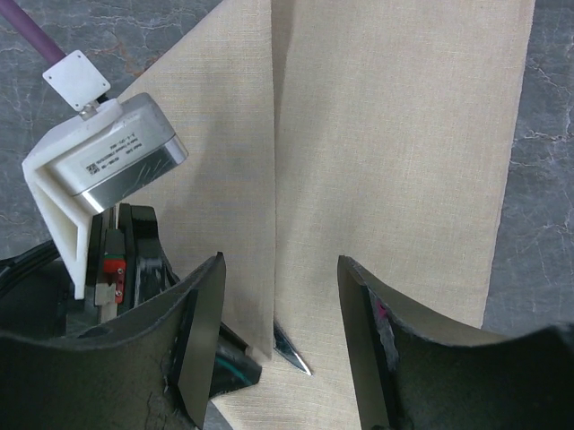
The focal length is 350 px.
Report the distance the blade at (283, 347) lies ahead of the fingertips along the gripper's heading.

~1.0 cm

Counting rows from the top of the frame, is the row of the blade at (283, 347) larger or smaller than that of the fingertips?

Larger

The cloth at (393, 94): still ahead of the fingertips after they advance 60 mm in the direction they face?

Yep

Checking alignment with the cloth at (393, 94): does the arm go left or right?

Right

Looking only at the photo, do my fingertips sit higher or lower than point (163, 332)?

Higher

